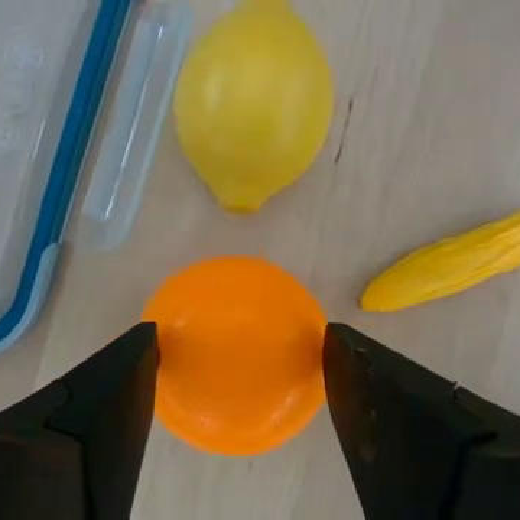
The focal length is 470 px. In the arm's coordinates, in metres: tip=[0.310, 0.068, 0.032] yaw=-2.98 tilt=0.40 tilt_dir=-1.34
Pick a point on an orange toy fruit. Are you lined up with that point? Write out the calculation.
Orange toy fruit: at (240, 354)
Going straight down, the gripper lands at: (236, 345)
Offset right in the picture ~ 0.001 m
Offset up in the picture ~ -0.001 m
Picture right, in the arm's axes = (cos(yaw), sin(yaw)) = (cos(-2.98), sin(-2.98)) = (-0.987, -0.161)
Picture up, in the arm's axes = (-sin(yaw), cos(yaw)) = (0.161, -0.987)
Move = offset right * picture right + offset up * picture up = 0.001 * (-0.987, -0.161) + (-0.001) * (0.161, -0.987) = (-0.001, 0.001) m
Goal = tip + move = (0.310, 0.068) + (-0.001, 0.001) = (0.309, 0.069) m
Length of the move = sqrt((-0.001)**2 + 0.001**2) = 0.001 m
Lined up (within 0.02 m)? 0.001 < 0.02, so yes
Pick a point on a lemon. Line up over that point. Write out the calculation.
Lemon: at (252, 101)
Going straight down, the gripper lands at: (236, 345)
Offset right in the picture ~ 0.004 m
Offset up in the picture ~ 0.057 m
Picture right, in the arm's axes = (cos(yaw), sin(yaw)) = (cos(-2.98), sin(-2.98)) = (-0.987, -0.161)
Picture up, in the arm's axes = (-sin(yaw), cos(yaw)) = (0.161, -0.987)
Move = offset right * picture right + offset up * picture up = 0.004 * (-0.987, -0.161) + 0.057 * (0.161, -0.987) = (0.005, -0.057) m
Goal = tip + move = (0.310, 0.068) + (0.005, -0.057) = (0.315, 0.011) m
Length of the move = sqrt(0.005**2 + (-0.057)**2) = 0.057 m
Lined up before moving (within 0.02 m)? 0.057 >= 0.02, so no
